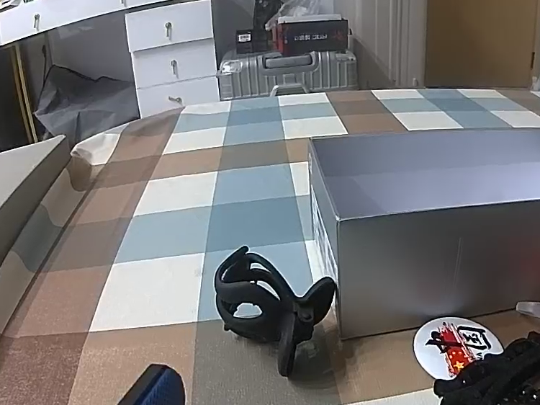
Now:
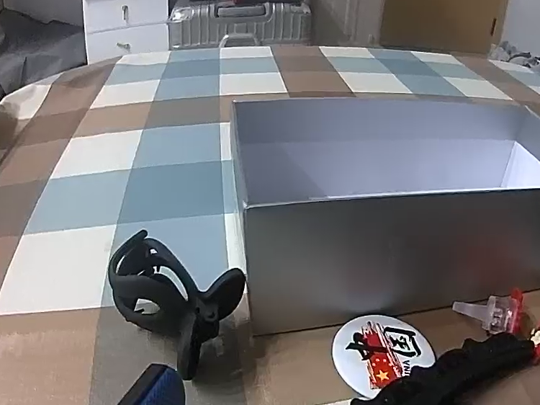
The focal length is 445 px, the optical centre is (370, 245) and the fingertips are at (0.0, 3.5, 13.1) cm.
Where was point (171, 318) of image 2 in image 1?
[271, 321]
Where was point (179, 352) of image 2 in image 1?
[279, 353]
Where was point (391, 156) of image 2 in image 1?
[451, 178]
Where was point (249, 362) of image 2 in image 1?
[339, 362]
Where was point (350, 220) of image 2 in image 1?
[424, 232]
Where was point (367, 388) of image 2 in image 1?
[446, 375]
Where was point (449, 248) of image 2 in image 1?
[509, 255]
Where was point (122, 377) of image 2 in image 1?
[219, 379]
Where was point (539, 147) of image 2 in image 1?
out of view
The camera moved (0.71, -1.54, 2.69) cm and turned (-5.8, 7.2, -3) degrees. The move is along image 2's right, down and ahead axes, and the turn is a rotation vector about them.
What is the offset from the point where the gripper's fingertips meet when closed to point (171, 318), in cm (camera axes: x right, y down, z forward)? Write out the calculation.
Same point in image 1: (271, 321)
Lens distortion: too large to triangulate
Estimated depth ≈ 14.9 cm
Right of the camera ≈ -7.3 cm
Down from the camera ≈ 2.7 cm
From the fingertips = (right, down, depth) - fingertips = (-7.3, 2.7, 14.9) - (0.0, 3.5, 13.1) = (-7.3, -0.8, 1.8) cm
Between the fingers? no
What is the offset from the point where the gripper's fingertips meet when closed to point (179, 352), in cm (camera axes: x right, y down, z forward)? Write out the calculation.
Same point in image 1: (279, 353)
Lens distortion: too large to triangulate
Estimated depth ≈ 14.3 cm
Right of the camera ≈ -6.8 cm
Down from the camera ≈ 3.8 cm
From the fingertips = (right, down, depth) - fingertips = (-6.8, 3.8, 14.3) - (0.0, 3.5, 13.1) = (-6.8, 0.3, 1.2) cm
Between the fingers? no
